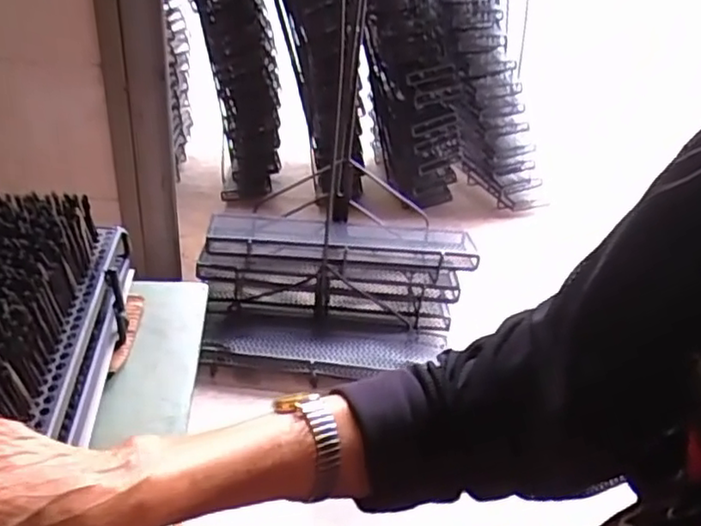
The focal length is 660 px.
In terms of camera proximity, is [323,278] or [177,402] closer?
[177,402]

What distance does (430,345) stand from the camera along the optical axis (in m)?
1.55

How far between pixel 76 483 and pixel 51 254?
29.9 centimetres

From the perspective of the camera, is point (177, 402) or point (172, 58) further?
point (172, 58)

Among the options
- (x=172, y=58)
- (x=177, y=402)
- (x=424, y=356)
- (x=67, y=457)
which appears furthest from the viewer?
(x=172, y=58)

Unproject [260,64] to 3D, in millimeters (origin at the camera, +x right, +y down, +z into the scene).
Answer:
(-298, -655, 2208)

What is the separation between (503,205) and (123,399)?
1.95 meters

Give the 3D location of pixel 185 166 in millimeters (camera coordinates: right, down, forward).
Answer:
(-675, -392, 2699)

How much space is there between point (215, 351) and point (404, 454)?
1.11 meters

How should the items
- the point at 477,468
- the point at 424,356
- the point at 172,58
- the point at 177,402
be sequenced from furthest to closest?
the point at 172,58
the point at 424,356
the point at 177,402
the point at 477,468

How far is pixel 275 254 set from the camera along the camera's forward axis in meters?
1.55

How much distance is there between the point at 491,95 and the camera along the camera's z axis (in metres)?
2.19

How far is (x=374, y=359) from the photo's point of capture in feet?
4.77

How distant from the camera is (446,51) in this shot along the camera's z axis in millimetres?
2132

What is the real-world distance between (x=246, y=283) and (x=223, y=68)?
3.097 feet

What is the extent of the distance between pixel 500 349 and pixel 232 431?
16.2 centimetres

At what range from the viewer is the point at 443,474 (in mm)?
435

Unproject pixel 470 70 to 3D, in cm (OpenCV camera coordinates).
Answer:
(38.0, -61.2, 214.8)

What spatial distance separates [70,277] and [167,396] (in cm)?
14.0

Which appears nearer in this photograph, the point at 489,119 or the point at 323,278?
the point at 323,278

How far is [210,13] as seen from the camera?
2.09 meters

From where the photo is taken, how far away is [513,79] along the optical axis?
2.21 m

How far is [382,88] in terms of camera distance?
101.19 inches
